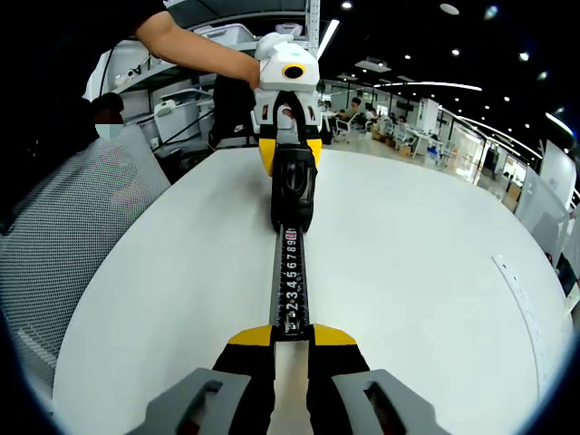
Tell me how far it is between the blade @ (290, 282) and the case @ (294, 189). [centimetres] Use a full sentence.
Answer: Measured in 3D, the distance from the blade @ (290, 282) to the case @ (294, 189) is 8.9 cm.
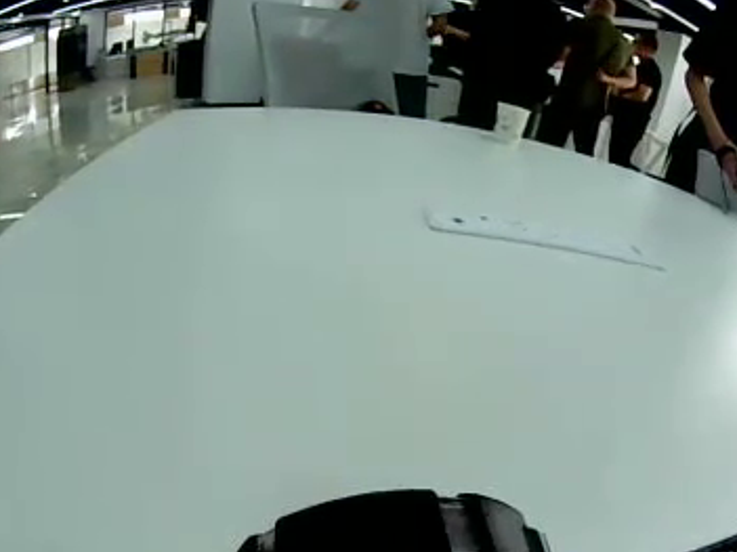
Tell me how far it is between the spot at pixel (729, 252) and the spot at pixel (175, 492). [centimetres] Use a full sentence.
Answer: Measured in 3D, the distance from the spot at pixel (729, 252) to the spot at pixel (175, 492) is 92.4 cm.
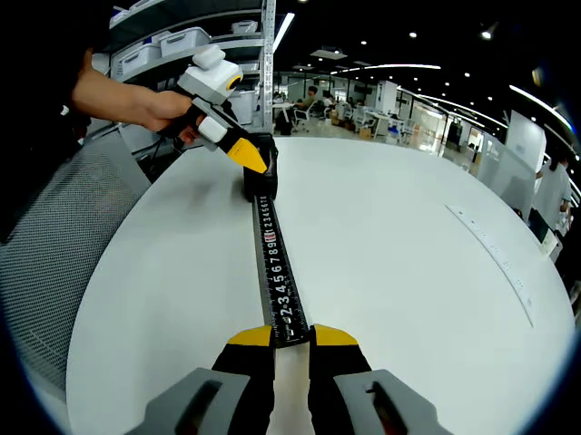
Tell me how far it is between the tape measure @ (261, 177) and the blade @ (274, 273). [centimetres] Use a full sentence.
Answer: Measured in 3D, the distance from the tape measure @ (261, 177) to the blade @ (274, 273) is 13.6 cm.
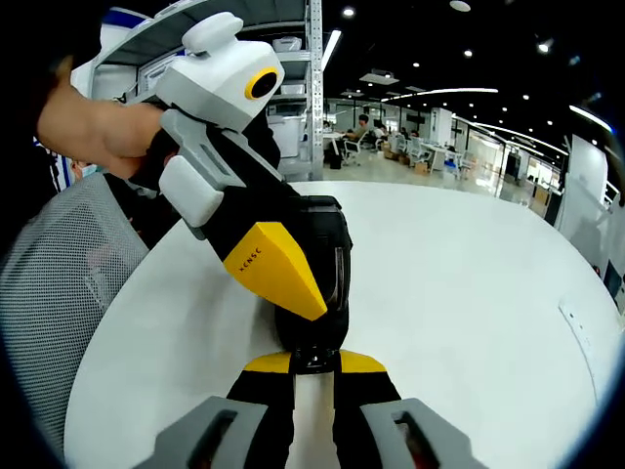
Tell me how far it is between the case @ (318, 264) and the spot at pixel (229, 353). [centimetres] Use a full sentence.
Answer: Measured in 3D, the distance from the case @ (318, 264) to the spot at pixel (229, 353) is 9.5 cm.
